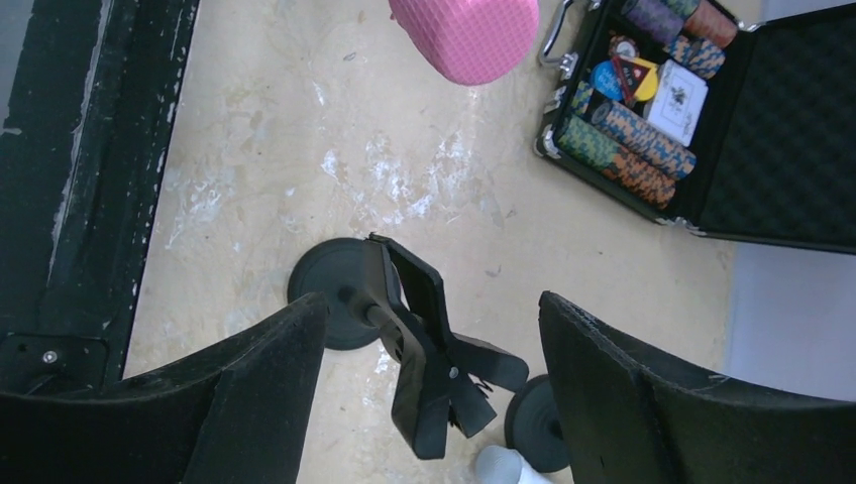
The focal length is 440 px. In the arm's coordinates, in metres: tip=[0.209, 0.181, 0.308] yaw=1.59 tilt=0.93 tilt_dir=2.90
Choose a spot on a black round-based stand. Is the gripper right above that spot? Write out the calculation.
Black round-based stand: at (328, 272)
Spot straight below the gripper: (422, 322)
Offset right in the picture: about -0.007 m
Offset up in the picture: about 0.021 m
Picture right, in the arm's axes = (cos(yaw), sin(yaw)) = (cos(1.59), sin(1.59)) = (-0.019, 1.000)
Picture up, in the arm's axes = (-sin(yaw), cos(yaw)) = (-1.000, -0.019)
Move = offset right * picture right + offset up * picture up = -0.007 * (-0.019, 1.000) + 0.021 * (-1.000, -0.019) = (-0.021, -0.007) m
Goal = tip + move = (0.209, 0.181) + (-0.021, -0.007) = (0.188, 0.174) m
Distance to move = sqrt((-0.021)^2 + (-0.007)^2) = 0.022 m
Lined up (within 0.02 m)? 0.022 >= 0.02, so no
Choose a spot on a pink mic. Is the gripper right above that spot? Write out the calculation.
Pink mic: at (470, 34)
Spot straight below the gripper: (422, 322)
Offset right in the picture: about 0.004 m
Offset up in the picture: about 0.089 m
Picture right, in the arm's axes = (cos(yaw), sin(yaw)) = (cos(1.59), sin(1.59)) = (-0.019, 1.000)
Picture up, in the arm's axes = (-sin(yaw), cos(yaw)) = (-1.000, -0.019)
Move = offset right * picture right + offset up * picture up = 0.004 * (-0.019, 1.000) + 0.089 * (-1.000, -0.019) = (-0.089, 0.002) m
Goal = tip + move = (0.209, 0.181) + (-0.089, 0.002) = (0.120, 0.183) m
Distance to move = sqrt((-0.089)^2 + 0.002^2) = 0.089 m
Lined up (within 0.02 m)? 0.089 >= 0.02, so no
